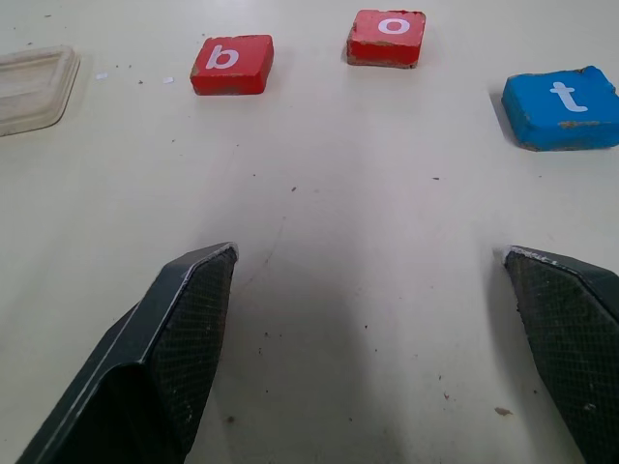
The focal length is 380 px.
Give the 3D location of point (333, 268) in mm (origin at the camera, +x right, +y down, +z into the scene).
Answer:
(8, 11, 110)

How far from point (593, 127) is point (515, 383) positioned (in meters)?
0.085

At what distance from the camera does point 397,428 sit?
8.5cm

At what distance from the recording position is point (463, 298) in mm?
101

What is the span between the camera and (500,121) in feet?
0.450

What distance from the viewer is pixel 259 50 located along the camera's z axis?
0.159 m

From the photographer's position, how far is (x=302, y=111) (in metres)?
0.150

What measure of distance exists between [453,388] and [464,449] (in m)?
0.013

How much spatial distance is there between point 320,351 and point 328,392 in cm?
1.0

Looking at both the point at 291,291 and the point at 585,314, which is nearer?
the point at 585,314

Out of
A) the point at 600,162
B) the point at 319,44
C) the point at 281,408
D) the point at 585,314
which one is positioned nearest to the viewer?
the point at 585,314

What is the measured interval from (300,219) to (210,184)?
0.118ft

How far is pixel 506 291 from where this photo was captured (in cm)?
10.0

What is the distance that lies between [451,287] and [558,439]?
40 millimetres

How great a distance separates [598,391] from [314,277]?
6.6 cm

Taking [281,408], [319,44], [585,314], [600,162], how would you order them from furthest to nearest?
[319,44] > [600,162] > [281,408] > [585,314]

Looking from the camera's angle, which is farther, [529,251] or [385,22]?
[385,22]

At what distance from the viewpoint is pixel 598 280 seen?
0.069 metres

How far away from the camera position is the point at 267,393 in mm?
91

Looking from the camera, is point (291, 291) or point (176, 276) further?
point (291, 291)

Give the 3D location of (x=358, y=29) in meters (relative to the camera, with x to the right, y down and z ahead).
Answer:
(0.022, -0.085, 0.159)

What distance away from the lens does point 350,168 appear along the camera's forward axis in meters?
0.131

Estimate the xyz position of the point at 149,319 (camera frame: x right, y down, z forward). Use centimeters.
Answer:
(-2.6, 1.5, 6.3)
